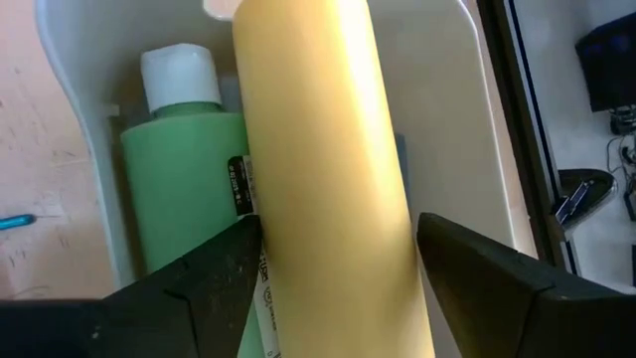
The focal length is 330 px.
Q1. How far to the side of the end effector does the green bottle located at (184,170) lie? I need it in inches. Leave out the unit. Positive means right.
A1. -2.0

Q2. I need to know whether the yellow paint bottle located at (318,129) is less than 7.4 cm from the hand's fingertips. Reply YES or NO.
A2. YES

